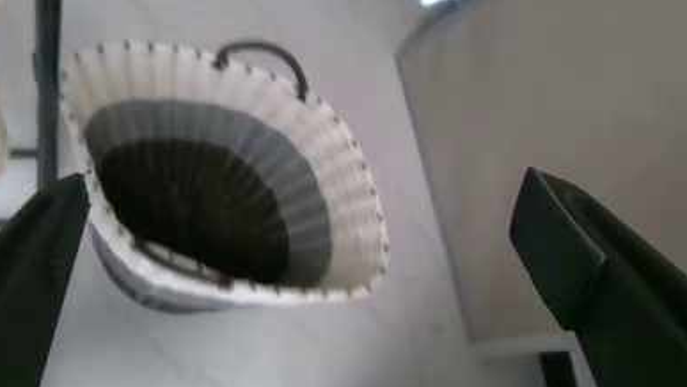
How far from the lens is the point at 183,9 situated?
133.1cm

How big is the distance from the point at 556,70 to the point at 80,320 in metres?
1.089

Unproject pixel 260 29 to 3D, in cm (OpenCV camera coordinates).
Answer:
(-21.2, -41.1, 142.9)

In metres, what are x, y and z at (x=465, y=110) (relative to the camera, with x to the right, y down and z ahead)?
(0.289, -0.200, 1.456)

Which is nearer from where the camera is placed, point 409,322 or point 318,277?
point 318,277

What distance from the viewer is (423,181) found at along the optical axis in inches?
59.61

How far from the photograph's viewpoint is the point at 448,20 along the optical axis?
1512 millimetres

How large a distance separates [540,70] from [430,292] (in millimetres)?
558

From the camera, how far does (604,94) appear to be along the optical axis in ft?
3.896

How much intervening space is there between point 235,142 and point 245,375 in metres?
0.476

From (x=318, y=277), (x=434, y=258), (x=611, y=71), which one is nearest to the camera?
(x=318, y=277)

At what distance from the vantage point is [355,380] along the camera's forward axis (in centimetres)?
127.3

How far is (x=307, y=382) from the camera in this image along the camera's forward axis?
1.216 metres

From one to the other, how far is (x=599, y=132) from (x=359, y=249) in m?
0.584

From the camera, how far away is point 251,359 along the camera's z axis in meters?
1.167

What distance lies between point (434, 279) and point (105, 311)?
777 millimetres

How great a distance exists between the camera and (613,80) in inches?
46.30

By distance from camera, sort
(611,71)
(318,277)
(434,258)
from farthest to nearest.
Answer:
(434,258), (611,71), (318,277)

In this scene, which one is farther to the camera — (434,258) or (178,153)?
(434,258)

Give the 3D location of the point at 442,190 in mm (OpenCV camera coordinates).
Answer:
(242, -6, 1499)

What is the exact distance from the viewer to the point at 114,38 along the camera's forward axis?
1232mm

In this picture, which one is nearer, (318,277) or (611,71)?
(318,277)

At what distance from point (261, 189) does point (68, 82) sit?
17.53 inches
